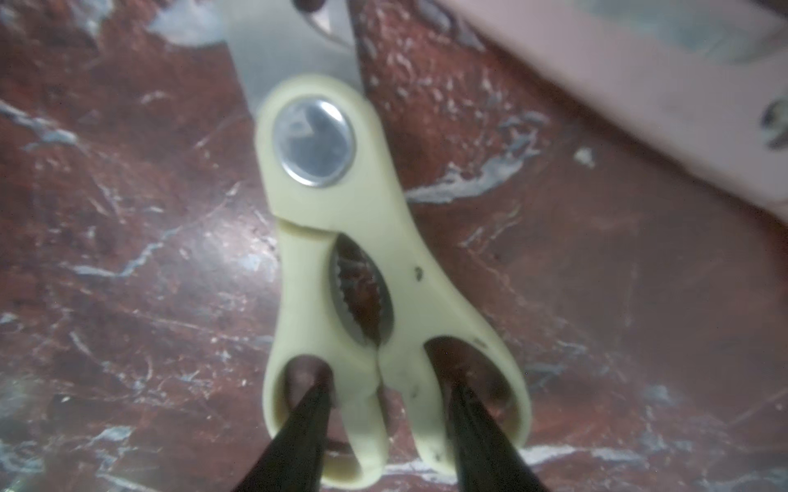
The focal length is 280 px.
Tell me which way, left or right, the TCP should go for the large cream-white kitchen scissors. left
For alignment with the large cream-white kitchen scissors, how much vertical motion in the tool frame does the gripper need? 3.0 inches up
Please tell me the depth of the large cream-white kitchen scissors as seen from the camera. about 2.2 inches
